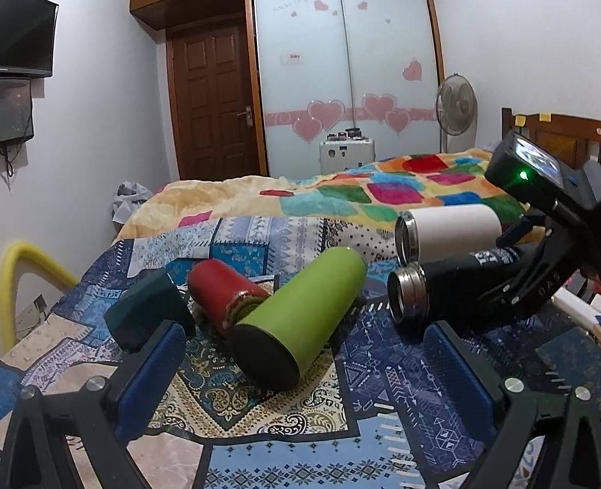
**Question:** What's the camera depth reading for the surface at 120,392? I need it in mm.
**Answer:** 63mm

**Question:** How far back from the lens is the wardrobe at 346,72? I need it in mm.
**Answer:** 1885mm

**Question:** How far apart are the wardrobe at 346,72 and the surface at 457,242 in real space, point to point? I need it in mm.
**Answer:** 2053mm

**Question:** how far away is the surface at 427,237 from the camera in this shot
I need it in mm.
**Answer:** 312mm

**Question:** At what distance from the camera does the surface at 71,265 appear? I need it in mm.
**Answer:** 1116mm

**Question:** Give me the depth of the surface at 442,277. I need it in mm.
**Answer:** 232mm

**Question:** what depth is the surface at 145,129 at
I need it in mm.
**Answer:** 2091mm

